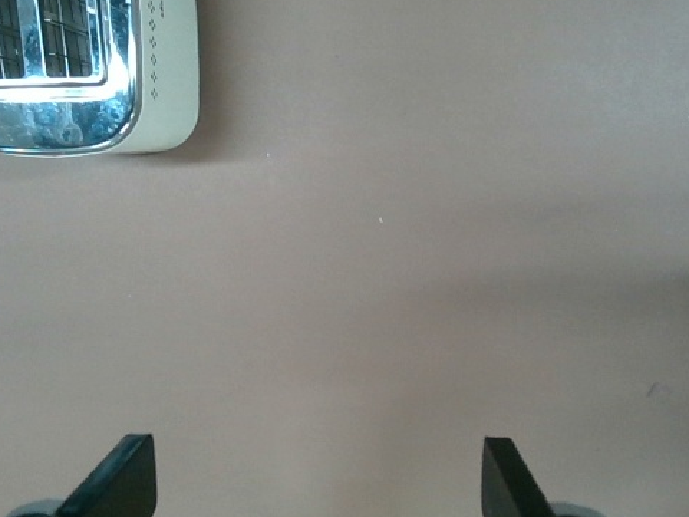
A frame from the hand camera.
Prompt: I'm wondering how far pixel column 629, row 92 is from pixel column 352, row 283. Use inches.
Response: Approximately 14.0 inches.

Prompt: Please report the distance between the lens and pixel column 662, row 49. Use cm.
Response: Depth: 56.1 centimeters.

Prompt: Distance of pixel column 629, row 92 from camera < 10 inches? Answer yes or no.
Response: No.

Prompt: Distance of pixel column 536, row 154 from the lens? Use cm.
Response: Estimated at 58.7 centimeters.

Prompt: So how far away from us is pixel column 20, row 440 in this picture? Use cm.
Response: That's 67.8 centimeters.

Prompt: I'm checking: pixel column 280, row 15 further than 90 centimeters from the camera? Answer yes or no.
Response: No.

